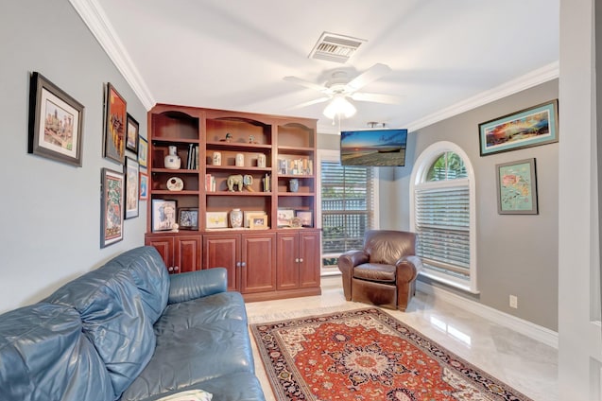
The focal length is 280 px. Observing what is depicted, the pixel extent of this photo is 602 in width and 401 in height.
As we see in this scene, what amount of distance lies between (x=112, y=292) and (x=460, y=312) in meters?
3.54

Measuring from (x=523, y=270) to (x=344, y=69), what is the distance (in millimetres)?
2692

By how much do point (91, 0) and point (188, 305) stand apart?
217 centimetres

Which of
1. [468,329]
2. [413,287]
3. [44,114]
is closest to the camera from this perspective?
[44,114]

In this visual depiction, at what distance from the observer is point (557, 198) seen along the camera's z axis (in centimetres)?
250

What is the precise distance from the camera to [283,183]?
429 cm

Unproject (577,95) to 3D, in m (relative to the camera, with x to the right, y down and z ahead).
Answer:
(0.85, -0.32, 0.85)

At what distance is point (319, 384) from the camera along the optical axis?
6.51 feet

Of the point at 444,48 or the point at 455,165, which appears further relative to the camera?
the point at 455,165

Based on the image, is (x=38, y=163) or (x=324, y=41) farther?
(x=324, y=41)

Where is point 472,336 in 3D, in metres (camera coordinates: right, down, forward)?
(1.67, 1.32, 2.69)

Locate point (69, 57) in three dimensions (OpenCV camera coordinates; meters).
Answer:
(-1.31, -0.81, 1.57)

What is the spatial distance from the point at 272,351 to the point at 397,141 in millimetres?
3164

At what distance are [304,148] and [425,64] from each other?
2.03 m

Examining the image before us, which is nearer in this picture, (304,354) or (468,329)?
(304,354)

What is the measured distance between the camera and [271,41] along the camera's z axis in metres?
2.10

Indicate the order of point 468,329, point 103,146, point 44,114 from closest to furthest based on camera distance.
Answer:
point 44,114 → point 103,146 → point 468,329

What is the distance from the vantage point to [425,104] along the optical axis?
3499mm

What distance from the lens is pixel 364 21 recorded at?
1.88 metres

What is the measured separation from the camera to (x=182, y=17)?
1.85 metres

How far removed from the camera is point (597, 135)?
24.6 inches

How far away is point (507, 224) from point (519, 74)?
1520 mm

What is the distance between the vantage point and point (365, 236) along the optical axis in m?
4.24
